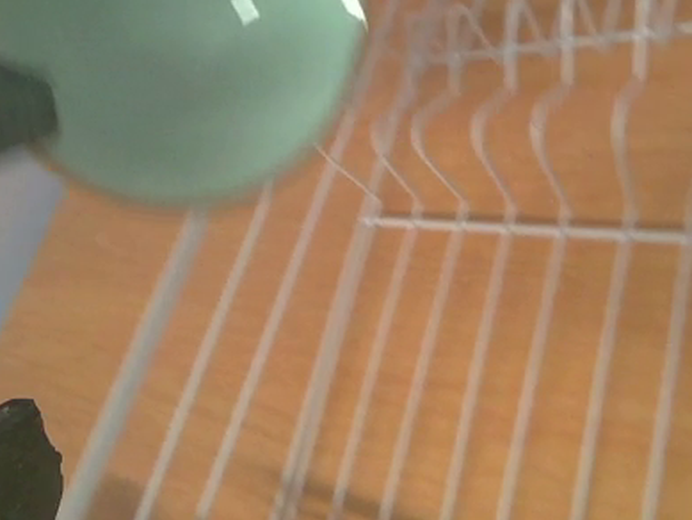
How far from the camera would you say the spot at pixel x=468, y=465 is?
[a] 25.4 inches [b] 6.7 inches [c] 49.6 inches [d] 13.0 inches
d

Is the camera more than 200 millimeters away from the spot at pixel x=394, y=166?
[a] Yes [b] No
a

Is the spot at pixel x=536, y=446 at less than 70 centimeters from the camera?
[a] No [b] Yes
b

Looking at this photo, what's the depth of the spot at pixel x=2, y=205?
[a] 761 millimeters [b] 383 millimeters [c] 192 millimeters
a

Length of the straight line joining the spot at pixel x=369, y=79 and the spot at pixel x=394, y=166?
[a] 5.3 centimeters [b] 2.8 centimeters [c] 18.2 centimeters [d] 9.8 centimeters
d

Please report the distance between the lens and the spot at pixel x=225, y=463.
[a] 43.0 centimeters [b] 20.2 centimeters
a

